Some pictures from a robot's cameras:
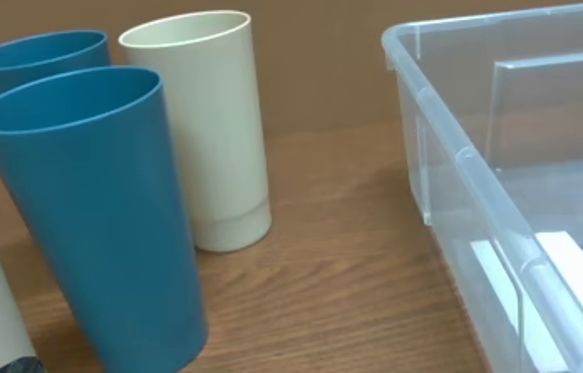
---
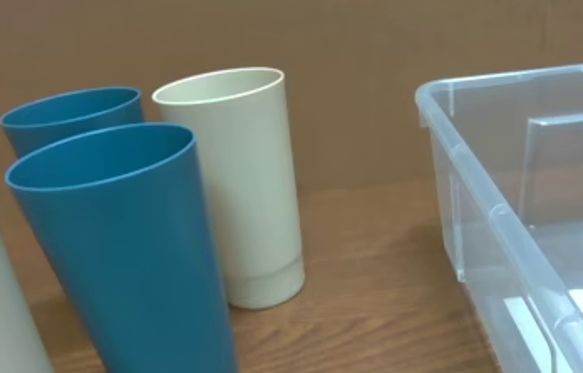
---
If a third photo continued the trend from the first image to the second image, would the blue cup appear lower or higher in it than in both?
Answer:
lower
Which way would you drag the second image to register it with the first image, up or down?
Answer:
up
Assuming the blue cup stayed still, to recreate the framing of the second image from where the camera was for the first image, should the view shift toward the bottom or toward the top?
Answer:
toward the top
